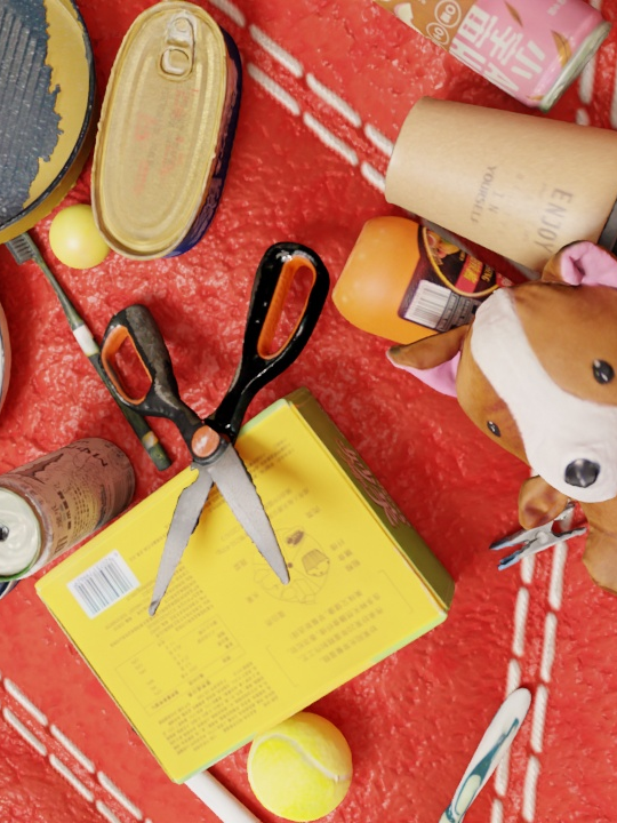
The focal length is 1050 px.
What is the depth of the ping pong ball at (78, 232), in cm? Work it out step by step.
Opposite edges: (63, 208), (90, 268)
Actual span ≈ 4.2 cm
Span in pixels = √((90 - 63)² + (268 - 208)²) = 66 px
Distance = focal length × actual span / span in pixels = 1050 × 4.2 / 66 = 66.8 cm
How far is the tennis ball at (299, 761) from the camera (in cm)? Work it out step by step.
Opposite edges: (301, 712), (301, 822)
Actual span ≈ 7.0 cm
Span in pixels = 822 - 712 = 110 px
Distance = focal length × actual span / span in pixels = 1050 × 7.0 / 110 = 66.8 cm
